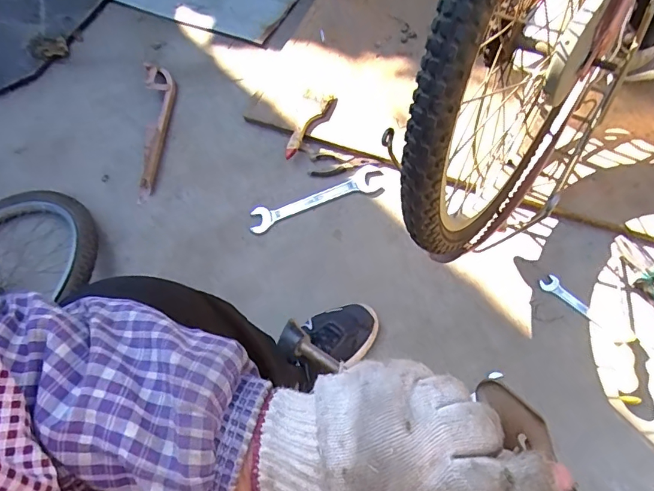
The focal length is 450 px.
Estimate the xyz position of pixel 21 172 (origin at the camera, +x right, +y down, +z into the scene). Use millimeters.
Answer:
(-801, -193, 1178)

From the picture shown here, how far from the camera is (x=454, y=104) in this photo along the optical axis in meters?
0.350

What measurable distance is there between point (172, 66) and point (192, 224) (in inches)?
19.70

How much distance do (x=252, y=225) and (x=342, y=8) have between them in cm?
64.7

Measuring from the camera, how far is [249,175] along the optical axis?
0.960 meters

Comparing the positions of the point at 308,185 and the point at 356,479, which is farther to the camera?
the point at 308,185

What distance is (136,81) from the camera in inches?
44.43

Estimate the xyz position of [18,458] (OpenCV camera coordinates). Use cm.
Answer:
(-15.5, 10.7, 22.5)

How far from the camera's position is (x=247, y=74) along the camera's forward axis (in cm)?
107.2

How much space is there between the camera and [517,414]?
0.262m

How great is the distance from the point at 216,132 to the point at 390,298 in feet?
1.831

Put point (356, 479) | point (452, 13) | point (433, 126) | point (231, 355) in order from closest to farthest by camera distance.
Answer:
point (356, 479) < point (231, 355) < point (452, 13) < point (433, 126)

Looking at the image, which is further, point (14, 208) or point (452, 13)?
point (14, 208)

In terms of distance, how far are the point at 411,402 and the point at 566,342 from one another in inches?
23.31

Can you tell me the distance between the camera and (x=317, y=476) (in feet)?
0.764

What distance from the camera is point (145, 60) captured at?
1147mm

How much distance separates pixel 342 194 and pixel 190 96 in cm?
47.2

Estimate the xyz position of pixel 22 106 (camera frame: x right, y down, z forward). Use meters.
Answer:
(-0.780, -0.357, 1.149)

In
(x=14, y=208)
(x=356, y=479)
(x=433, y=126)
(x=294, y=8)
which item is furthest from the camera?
(x=294, y=8)

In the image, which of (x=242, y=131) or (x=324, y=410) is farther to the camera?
(x=242, y=131)

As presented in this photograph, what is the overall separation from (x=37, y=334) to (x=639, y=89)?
1.029 metres

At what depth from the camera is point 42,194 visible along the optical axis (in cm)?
102.7

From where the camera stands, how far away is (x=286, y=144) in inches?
37.93
